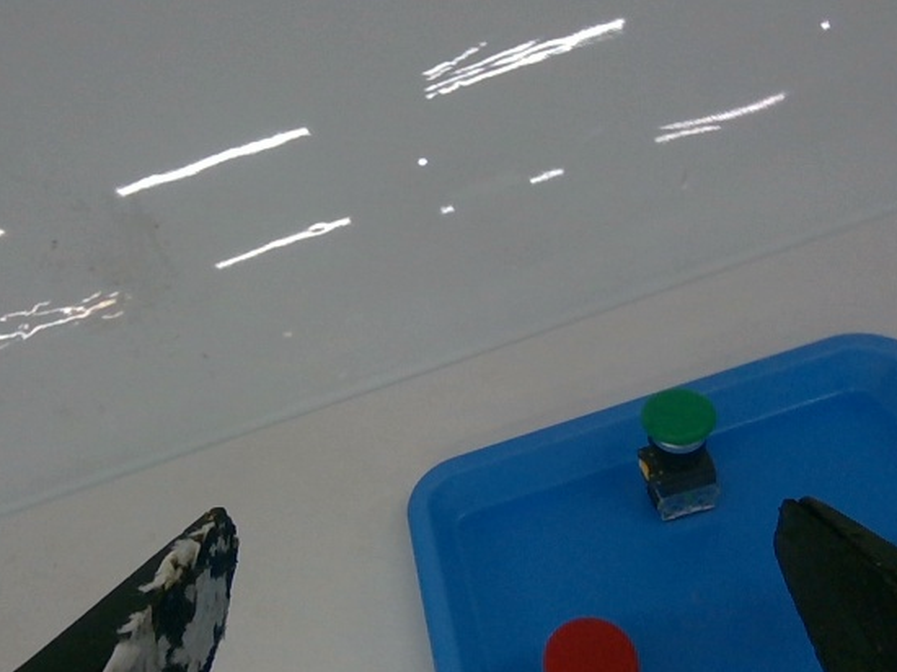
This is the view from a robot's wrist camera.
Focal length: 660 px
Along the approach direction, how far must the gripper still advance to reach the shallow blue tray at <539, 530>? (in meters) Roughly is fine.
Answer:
0.22 meters.
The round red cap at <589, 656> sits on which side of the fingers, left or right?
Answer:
Right.
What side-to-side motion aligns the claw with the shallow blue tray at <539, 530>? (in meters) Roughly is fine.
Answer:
Right: 0.05 meters.
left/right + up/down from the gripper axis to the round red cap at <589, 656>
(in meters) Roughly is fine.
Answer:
Right: 0.05 meters; down: 0.16 meters.
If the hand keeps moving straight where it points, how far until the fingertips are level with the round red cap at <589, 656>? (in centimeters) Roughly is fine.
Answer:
9 centimeters.
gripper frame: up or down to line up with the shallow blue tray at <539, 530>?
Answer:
Down.
